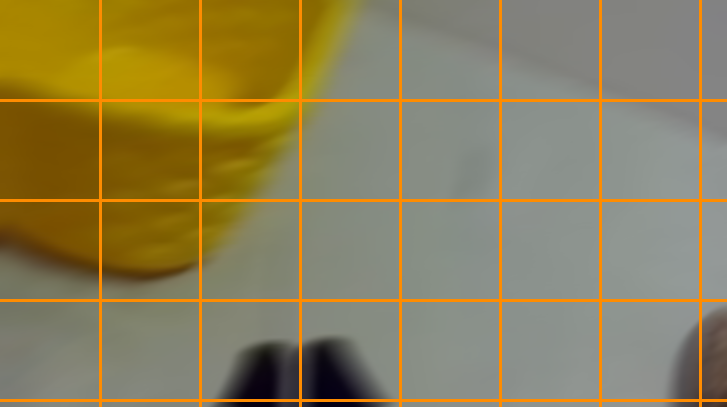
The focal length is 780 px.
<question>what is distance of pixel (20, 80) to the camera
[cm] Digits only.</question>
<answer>28.4</answer>
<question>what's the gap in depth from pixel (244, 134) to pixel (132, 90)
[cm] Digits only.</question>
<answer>17.2</answer>
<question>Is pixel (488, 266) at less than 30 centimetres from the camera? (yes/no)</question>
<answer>no</answer>
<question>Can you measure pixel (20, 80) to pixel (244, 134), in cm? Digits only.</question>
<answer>9.5</answer>
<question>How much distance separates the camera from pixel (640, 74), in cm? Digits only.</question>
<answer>68.7</answer>
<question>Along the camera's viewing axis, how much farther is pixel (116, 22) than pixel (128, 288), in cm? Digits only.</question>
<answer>12.1</answer>
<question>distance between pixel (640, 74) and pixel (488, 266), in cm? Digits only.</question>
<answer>32.0</answer>
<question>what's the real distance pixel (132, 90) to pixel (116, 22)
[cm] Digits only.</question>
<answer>5.3</answer>
